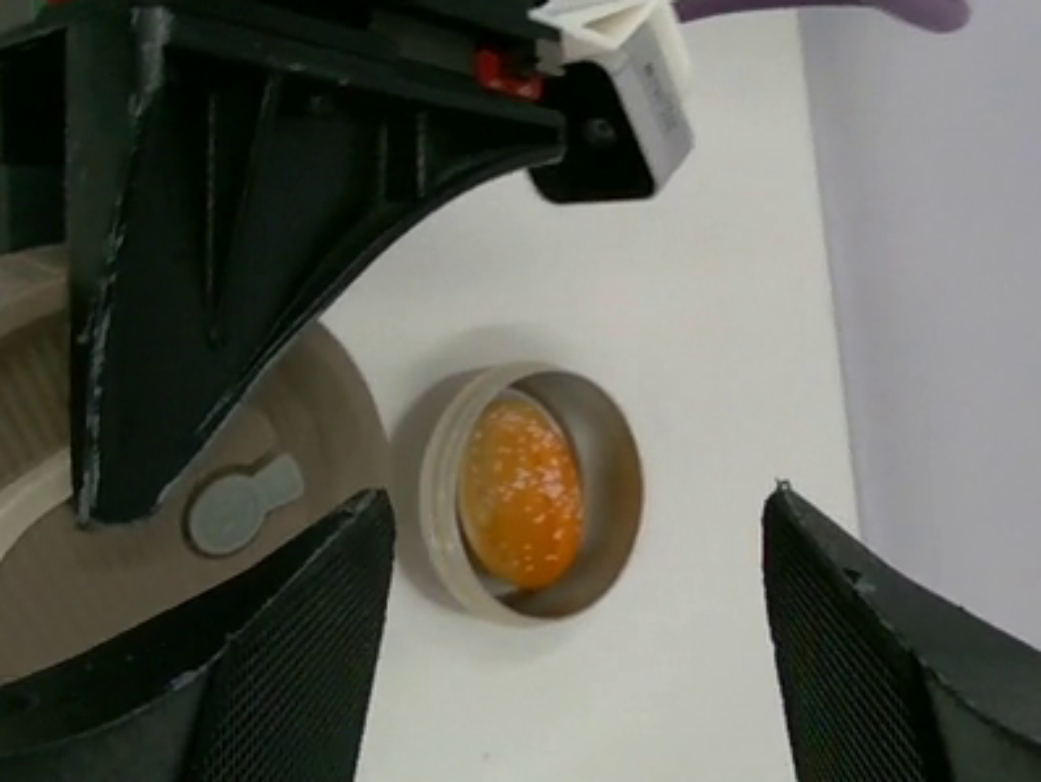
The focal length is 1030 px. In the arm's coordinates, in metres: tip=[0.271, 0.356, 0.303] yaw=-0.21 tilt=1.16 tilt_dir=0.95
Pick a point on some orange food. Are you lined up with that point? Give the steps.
Orange food: pixel (519, 487)
Where the gripper would land if it went straight down: (25, 494)
Error right in the image ≈ 0.178 m
Error up in the image ≈ 0.004 m
Image right, in the arm's axes = (cos(yaw), sin(yaw)) = (cos(-0.21), sin(-0.21)) = (0.978, -0.208)
Image up, in the arm's axes = (-sin(yaw), cos(yaw)) = (0.208, 0.978)
Move = error right × image right + error up × image up = 0.178 × (0.978, -0.208) + 0.004 × (0.208, 0.978) = (0.175, -0.033) m
New position = tip + move = (0.271, 0.356) + (0.175, -0.033) = (0.446, 0.323) m
Distance to move = √(0.175² + (-0.033)²) = 0.178 m
Lined up (within 0.02 m)? 0.178 ≥ 0.02, so no
